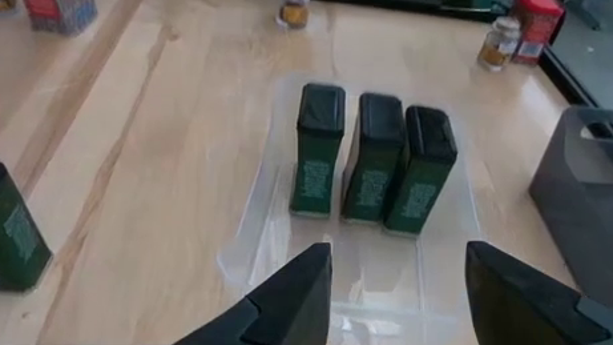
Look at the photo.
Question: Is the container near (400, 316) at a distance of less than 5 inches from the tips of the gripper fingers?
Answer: no

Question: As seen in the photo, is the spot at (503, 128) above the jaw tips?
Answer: yes

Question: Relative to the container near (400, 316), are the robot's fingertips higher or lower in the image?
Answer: higher

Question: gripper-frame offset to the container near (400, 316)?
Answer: right: 0.8 inches, down: 5.0 inches, forward: 5.7 inches

